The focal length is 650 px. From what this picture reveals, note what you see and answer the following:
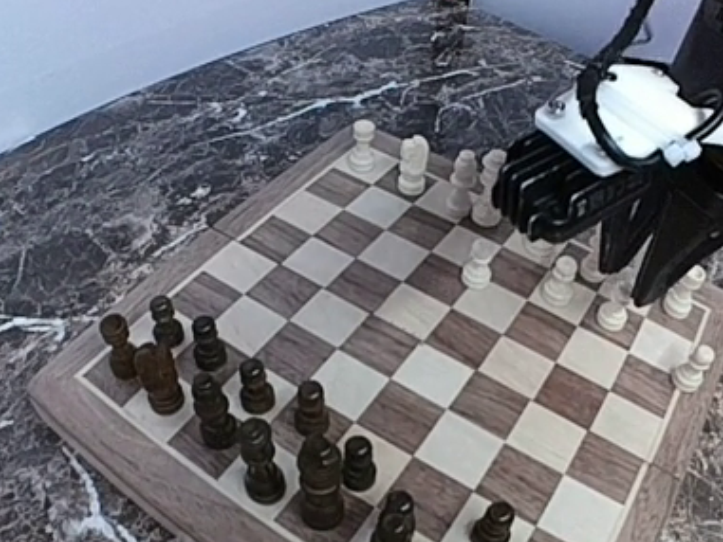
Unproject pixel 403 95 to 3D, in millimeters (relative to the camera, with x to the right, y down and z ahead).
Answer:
(34, -153, 556)

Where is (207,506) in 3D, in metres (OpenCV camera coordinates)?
(-0.065, 0.096, 0.254)

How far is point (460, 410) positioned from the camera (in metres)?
0.292

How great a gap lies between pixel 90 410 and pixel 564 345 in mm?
237

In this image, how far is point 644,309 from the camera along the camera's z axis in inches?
13.37

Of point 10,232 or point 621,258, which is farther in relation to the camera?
point 10,232

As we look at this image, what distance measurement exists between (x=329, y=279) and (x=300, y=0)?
43.9 cm

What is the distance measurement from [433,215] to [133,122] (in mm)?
279

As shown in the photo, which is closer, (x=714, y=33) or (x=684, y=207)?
(x=714, y=33)

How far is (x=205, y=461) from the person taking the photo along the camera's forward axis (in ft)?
0.882

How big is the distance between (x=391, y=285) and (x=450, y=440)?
9.8 cm

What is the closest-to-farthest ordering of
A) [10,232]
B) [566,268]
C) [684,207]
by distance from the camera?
[684,207] < [566,268] < [10,232]

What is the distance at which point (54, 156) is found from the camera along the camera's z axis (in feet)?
1.566

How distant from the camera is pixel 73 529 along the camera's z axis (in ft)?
0.870

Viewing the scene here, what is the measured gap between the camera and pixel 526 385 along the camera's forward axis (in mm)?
303

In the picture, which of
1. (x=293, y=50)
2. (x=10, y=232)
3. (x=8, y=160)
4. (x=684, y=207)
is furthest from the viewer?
(x=293, y=50)

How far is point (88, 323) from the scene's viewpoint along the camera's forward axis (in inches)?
14.01

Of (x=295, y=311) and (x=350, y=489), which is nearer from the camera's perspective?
(x=350, y=489)

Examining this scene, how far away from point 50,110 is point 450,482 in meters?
0.474

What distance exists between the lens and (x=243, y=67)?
586mm

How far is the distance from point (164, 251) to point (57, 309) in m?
0.077

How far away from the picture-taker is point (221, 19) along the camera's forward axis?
61.1 cm

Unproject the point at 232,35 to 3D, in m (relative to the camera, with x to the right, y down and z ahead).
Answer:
(-0.135, -0.241, 0.632)
